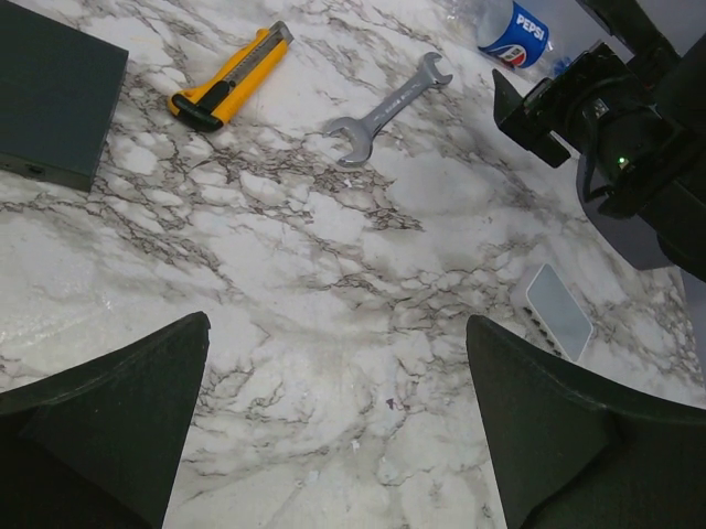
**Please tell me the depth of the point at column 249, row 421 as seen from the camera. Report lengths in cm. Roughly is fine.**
Maybe 30 cm.

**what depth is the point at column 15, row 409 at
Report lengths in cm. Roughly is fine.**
It's 7 cm away.

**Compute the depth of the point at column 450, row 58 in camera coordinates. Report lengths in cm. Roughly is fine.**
53 cm.

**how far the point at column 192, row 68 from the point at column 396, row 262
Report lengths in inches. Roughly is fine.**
Approximately 9 in.

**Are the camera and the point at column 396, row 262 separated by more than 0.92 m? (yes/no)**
No

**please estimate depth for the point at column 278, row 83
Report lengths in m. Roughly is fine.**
0.38 m, roughly.

